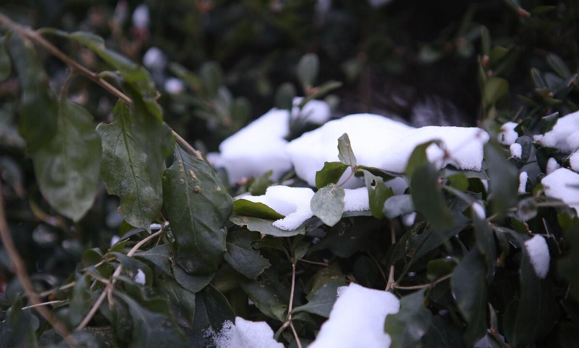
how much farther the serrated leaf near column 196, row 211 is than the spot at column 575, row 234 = 0.050 meters.
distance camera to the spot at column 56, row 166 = 0.312 meters.
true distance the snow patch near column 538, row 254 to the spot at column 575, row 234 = 0.029 meters.
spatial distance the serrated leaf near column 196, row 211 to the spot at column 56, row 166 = 0.080 meters.
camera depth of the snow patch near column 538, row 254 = 0.320 meters.
